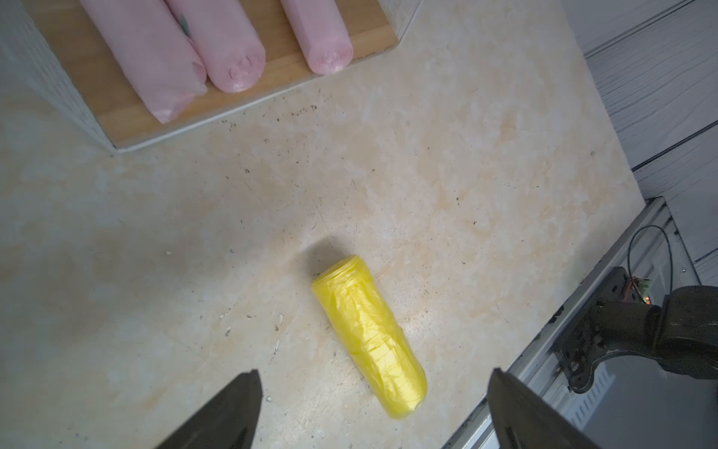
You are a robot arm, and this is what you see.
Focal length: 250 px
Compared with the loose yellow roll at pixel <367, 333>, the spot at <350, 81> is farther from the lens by 7.3cm.
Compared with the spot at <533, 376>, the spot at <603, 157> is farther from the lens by 13.8cm.
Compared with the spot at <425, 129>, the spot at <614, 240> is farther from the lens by 13.5cm.
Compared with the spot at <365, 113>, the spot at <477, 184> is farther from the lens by 6.8cm.
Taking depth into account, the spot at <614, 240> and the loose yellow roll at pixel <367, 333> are 55.7cm apart.
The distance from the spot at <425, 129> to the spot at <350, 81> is 12.1cm.
